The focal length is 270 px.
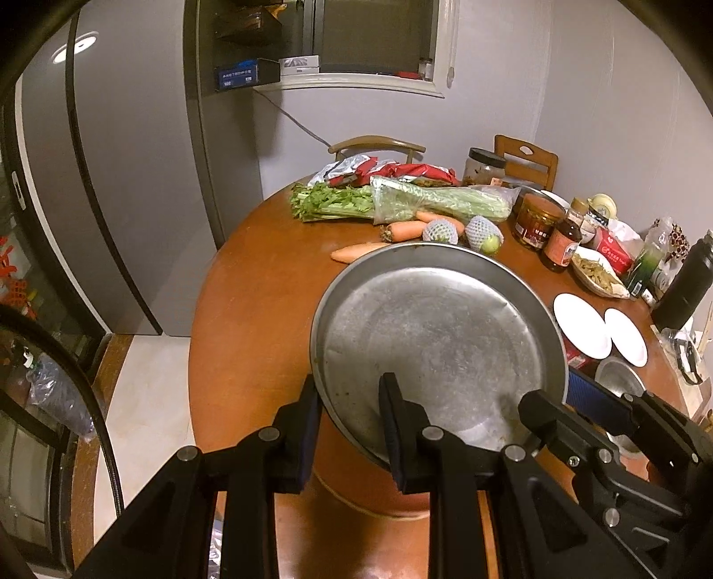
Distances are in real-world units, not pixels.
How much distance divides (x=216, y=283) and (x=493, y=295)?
339 mm

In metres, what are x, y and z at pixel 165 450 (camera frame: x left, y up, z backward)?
(0.739, -0.547, -0.774)

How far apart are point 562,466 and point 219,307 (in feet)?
1.462

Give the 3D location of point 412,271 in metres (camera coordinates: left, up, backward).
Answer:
(-0.036, 0.024, -0.164)

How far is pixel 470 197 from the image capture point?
0.438 meters

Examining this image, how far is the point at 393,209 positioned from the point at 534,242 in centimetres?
30.0

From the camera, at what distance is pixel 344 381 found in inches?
4.91

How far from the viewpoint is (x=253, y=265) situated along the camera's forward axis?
1.237 ft

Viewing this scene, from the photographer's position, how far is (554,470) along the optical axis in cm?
18.9

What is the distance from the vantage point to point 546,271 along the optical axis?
1.385 ft

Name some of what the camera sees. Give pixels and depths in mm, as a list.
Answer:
- round reddish-brown wooden counter (250, 312): 316 mm

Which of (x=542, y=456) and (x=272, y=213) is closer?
(x=542, y=456)

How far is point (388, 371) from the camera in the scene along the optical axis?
0.437ft

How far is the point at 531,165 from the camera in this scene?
3.572 ft

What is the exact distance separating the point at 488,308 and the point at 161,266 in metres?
1.060

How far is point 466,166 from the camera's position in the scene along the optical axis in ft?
1.740

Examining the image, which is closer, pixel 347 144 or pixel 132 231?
pixel 132 231

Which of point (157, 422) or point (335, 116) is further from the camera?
point (335, 116)
